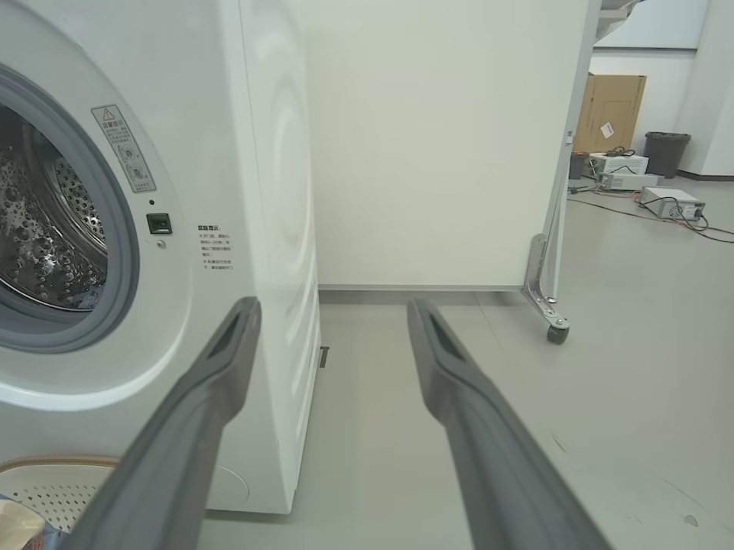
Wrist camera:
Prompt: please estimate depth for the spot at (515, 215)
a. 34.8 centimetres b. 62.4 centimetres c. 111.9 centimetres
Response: c. 111.9 centimetres

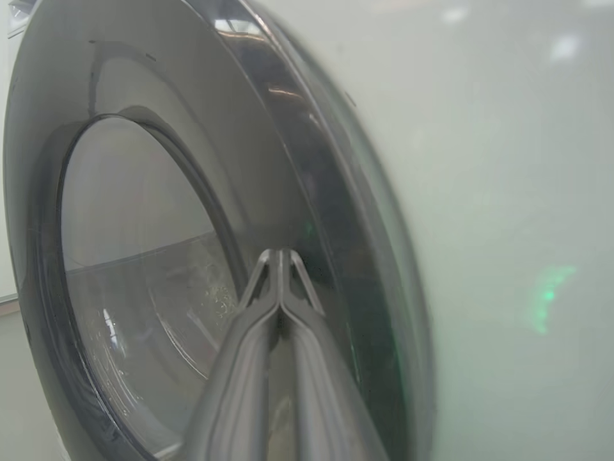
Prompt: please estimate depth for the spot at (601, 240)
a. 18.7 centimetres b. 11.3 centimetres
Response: b. 11.3 centimetres

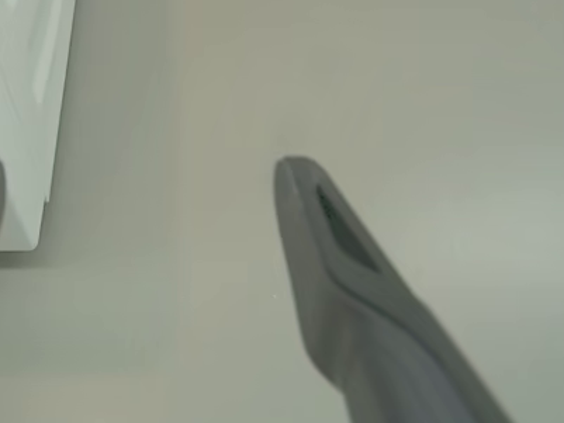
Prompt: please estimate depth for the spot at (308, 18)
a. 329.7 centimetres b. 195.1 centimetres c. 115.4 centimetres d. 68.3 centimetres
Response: d. 68.3 centimetres

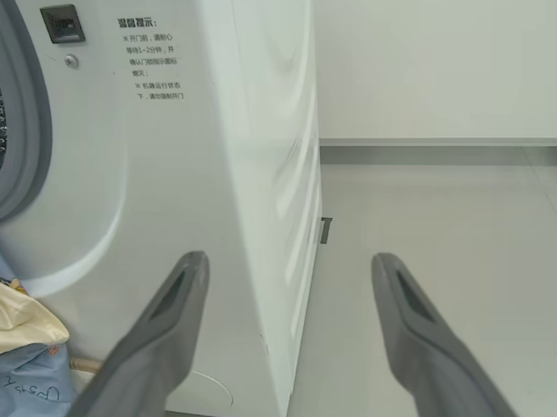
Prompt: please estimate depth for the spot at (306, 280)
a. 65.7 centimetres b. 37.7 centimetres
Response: a. 65.7 centimetres

